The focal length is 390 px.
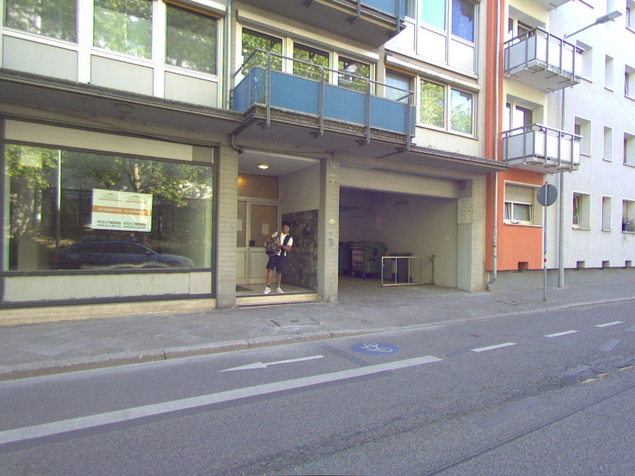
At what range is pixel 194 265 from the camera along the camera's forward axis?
8.08 m

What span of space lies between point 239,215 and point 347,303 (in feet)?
13.2

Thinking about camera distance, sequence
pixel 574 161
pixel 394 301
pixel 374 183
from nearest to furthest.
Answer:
pixel 394 301
pixel 374 183
pixel 574 161

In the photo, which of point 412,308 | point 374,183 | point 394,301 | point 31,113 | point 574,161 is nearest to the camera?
point 31,113

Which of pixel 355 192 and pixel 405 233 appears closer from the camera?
pixel 405 233

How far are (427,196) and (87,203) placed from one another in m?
10.5

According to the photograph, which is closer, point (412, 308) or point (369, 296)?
point (412, 308)

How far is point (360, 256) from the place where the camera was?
50.0 ft

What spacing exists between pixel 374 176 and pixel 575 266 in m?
9.84

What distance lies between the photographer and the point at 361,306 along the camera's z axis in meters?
8.89

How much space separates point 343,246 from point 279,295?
7.69 meters

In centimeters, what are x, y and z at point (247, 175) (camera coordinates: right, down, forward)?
(-197, -170, 1113)

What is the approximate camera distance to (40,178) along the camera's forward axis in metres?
11.0

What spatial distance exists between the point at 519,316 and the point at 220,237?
6680 mm

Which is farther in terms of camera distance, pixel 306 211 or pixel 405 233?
pixel 405 233

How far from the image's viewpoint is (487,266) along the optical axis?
1219cm

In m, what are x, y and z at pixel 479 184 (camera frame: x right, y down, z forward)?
(5.10, -1.62, 12.22)

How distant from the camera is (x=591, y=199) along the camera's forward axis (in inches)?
600

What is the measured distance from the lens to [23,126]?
665cm

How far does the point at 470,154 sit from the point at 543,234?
5.29 m

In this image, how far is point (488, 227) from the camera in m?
12.2

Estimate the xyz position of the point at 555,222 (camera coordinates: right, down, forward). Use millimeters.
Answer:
(8586, -545, 13968)

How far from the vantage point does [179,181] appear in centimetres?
1081
